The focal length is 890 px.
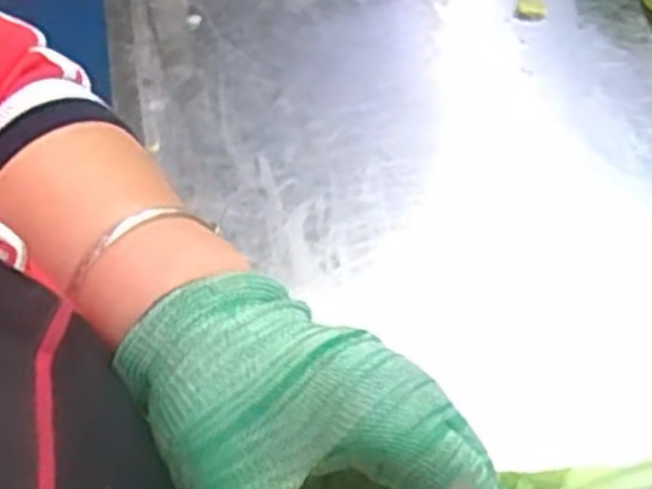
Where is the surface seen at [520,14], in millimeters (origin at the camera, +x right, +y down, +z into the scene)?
(151, -176, 665)

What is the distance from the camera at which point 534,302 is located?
51.8 cm

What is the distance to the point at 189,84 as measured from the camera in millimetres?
648

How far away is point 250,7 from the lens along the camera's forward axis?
0.699 meters

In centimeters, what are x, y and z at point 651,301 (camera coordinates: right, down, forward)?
(19.3, 3.4, 49.9)

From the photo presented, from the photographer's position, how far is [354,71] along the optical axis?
0.647 meters

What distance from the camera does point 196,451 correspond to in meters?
0.253

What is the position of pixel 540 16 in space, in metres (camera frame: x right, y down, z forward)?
(0.166, -0.175, 0.662)

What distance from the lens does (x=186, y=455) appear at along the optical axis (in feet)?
0.835

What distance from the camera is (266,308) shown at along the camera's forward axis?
0.931 ft

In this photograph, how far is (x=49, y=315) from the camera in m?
0.263

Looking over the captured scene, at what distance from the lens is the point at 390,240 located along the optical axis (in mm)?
555

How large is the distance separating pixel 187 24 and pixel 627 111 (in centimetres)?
33.0
